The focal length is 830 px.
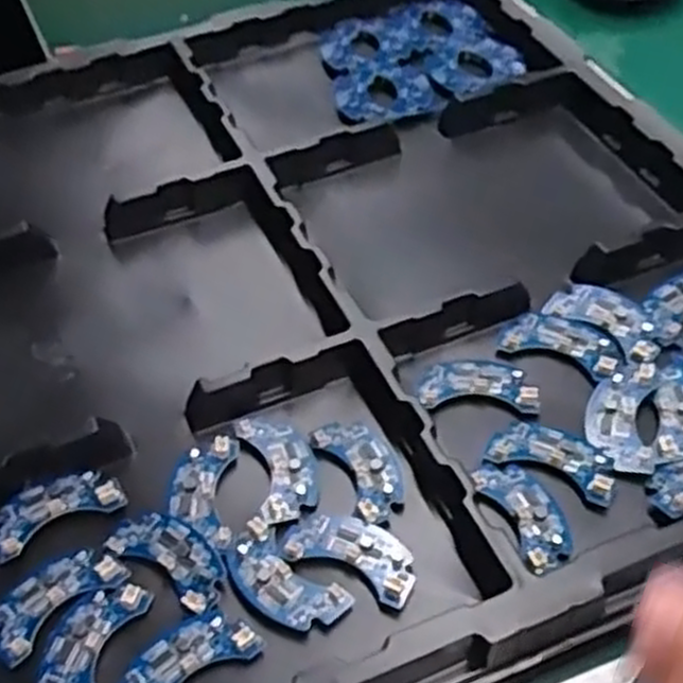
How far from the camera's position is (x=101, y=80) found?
65.7 centimetres

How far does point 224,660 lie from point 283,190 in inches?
12.39

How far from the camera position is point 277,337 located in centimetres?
50.0

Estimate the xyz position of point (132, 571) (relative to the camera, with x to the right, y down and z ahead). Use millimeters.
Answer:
(-99, 108, 376)

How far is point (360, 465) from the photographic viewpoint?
1.347ft

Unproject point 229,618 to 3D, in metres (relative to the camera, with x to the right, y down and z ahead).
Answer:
(-0.050, 0.123, 0.353)

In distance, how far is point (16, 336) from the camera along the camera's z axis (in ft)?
1.600

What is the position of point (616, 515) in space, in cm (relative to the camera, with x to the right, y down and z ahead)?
(13.2, 8.5, 39.5)

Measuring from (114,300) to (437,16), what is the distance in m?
0.368

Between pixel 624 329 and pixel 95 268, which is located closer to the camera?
pixel 624 329

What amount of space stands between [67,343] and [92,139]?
19.5cm

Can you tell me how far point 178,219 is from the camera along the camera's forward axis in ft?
1.786

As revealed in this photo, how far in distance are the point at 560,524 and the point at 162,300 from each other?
27.0 cm

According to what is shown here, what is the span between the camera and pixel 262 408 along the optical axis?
440 mm

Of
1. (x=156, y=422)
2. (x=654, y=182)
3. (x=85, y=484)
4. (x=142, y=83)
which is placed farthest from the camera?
(x=142, y=83)

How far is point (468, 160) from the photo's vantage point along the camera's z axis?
599 mm

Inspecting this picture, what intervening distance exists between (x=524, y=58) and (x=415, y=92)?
9.0 centimetres

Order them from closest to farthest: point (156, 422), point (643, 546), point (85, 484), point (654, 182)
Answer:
point (643, 546) → point (85, 484) → point (156, 422) → point (654, 182)

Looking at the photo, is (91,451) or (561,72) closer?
(91,451)

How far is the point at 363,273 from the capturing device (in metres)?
0.527

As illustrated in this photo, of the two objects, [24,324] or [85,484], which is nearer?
[85,484]

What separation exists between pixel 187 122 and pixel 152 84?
0.059 meters

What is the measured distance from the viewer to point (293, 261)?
1.689ft
